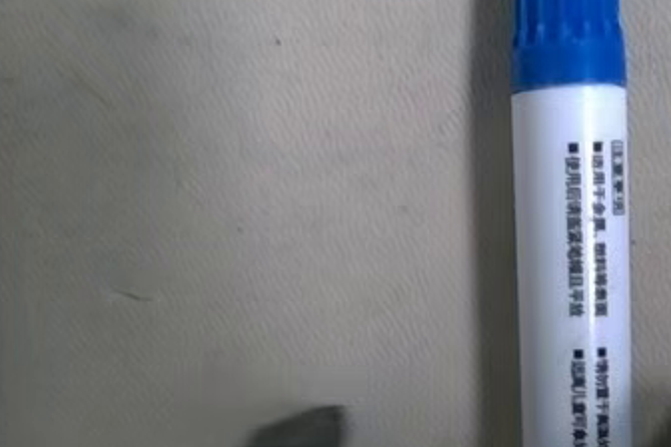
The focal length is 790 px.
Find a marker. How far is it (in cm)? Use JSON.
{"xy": [570, 38], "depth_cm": 9.1}
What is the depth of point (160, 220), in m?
0.106
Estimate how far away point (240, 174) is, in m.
0.104
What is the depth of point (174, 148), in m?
0.104
